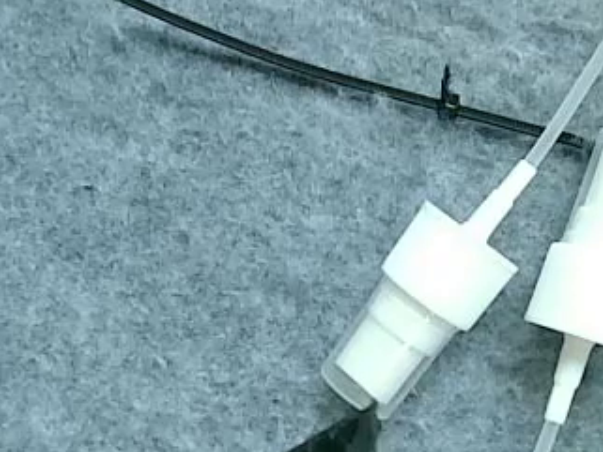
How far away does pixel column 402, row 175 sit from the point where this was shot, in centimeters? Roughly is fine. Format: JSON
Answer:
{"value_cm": 18}
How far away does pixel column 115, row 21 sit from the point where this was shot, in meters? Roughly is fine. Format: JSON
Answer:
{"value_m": 0.20}
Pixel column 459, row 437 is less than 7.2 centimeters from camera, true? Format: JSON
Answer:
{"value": false}
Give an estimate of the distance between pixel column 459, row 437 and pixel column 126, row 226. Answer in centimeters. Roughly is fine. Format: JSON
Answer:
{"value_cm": 9}
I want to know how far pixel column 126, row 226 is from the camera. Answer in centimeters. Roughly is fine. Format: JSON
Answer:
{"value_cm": 20}
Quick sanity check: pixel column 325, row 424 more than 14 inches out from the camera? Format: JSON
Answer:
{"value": false}
